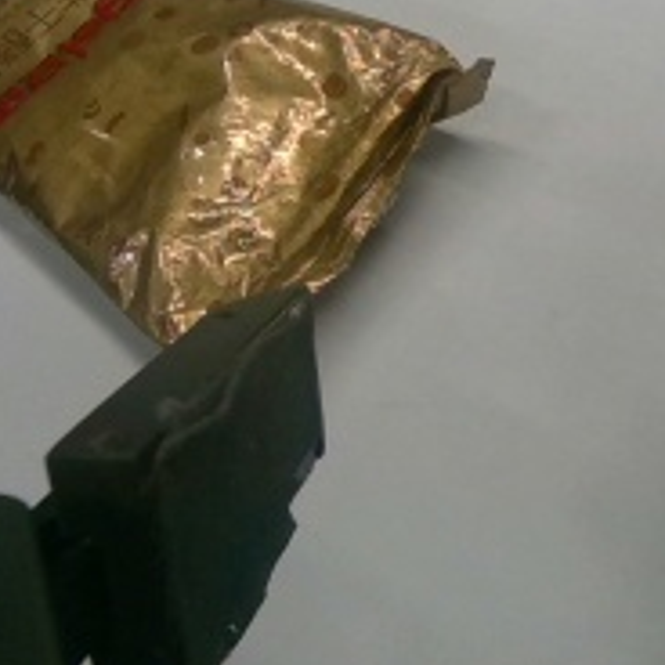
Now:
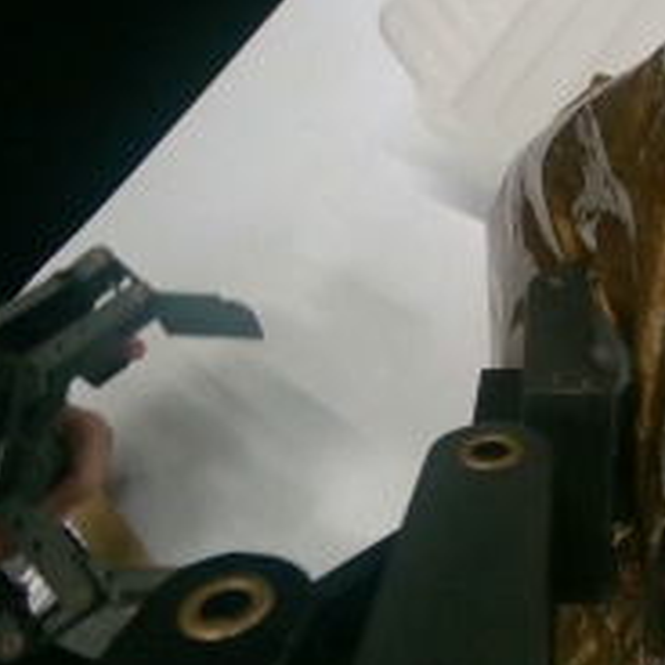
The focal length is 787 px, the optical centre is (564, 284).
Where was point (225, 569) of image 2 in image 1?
on the gripper
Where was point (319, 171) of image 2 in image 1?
out of view
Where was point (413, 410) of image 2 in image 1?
out of view
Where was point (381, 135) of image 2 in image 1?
out of view
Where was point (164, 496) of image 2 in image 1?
out of view
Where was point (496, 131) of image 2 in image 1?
out of view
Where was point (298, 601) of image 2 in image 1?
on the gripper
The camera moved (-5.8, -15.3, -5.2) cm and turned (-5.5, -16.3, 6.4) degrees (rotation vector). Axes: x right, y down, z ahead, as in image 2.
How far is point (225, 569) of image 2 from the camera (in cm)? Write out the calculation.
Match in image 1: it moves with the camera, so can't triangulate
Estimated depth: about 6.1 cm
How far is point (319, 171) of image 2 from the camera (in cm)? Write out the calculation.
Match in image 1: out of view, so can't triangulate
Estimated depth: about 45.0 cm
